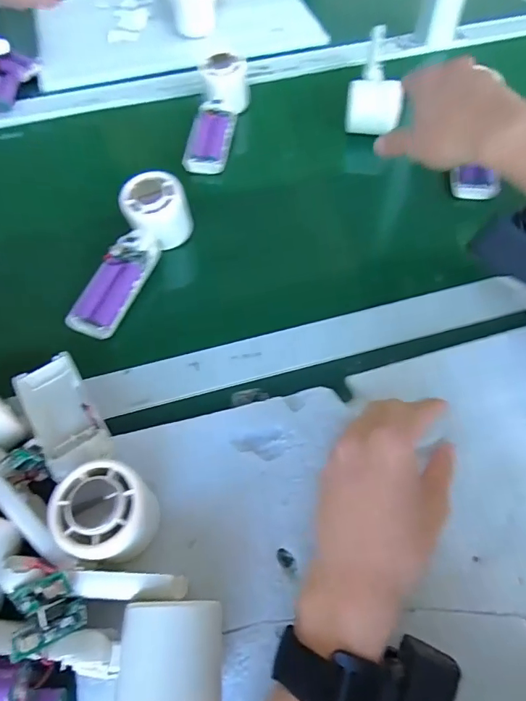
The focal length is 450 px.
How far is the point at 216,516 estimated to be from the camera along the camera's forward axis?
0.316m

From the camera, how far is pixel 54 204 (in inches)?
30.33

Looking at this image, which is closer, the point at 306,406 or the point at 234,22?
the point at 306,406

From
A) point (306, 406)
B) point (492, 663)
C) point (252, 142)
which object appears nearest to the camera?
point (492, 663)

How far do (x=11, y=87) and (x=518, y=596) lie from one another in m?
0.779

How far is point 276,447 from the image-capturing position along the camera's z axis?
13.42 inches

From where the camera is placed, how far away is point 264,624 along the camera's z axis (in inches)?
11.29

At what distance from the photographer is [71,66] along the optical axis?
2.026 feet

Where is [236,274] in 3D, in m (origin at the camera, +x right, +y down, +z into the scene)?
(-0.039, -0.113, 0.672)

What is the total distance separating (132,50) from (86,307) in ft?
1.524

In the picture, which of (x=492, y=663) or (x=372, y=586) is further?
(x=492, y=663)

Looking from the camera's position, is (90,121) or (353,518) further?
(90,121)

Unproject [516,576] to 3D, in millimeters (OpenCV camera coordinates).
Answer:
(165, 147, 295)

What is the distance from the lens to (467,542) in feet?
1.010

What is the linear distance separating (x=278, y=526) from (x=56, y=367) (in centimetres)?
20.9

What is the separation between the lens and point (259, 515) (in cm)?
31.9

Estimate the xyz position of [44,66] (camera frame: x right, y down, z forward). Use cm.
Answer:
(-29.5, -38.4, 60.9)

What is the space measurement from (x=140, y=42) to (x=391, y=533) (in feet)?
2.412

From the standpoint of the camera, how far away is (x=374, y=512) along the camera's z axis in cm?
24.4

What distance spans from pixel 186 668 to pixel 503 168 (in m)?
0.351

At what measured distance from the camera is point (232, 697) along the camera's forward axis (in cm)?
26.6

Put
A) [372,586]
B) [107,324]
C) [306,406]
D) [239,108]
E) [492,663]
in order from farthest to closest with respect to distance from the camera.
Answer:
[239,108] → [107,324] → [306,406] → [492,663] → [372,586]

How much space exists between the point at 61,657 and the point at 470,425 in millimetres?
304
